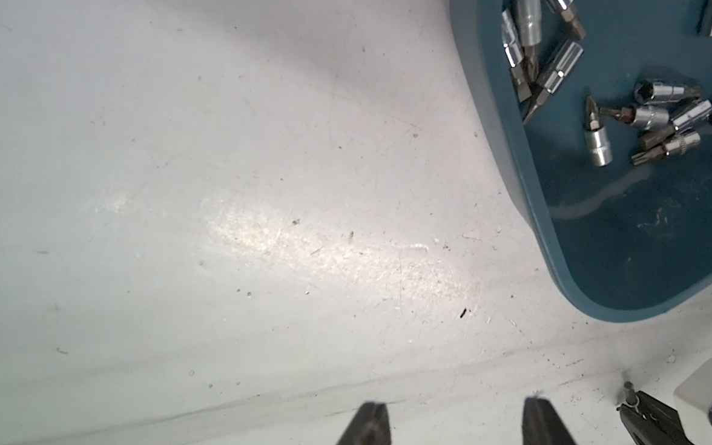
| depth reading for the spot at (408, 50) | 15.5 centimetres. |
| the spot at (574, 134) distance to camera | 17.9 centimetres. |
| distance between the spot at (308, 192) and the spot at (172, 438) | 13.4 centimetres. |
